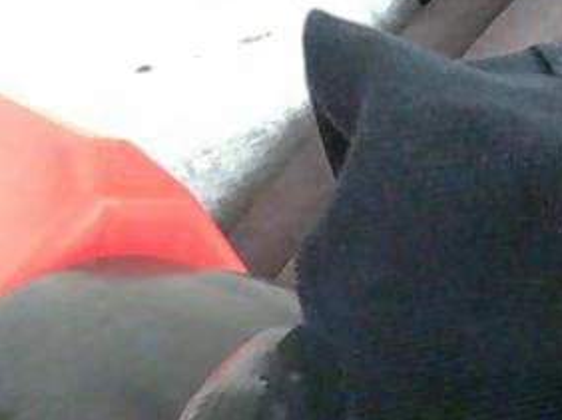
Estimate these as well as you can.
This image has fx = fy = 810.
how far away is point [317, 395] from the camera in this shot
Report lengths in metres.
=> I'd estimate 0.086 m.
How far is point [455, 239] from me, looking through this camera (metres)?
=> About 0.109 m from the camera.
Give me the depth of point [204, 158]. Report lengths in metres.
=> That's 0.954 m.
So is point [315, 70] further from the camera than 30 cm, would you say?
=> no
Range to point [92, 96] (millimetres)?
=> Maybe 840 mm.
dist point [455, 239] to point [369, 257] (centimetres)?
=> Looks like 1.2 cm.
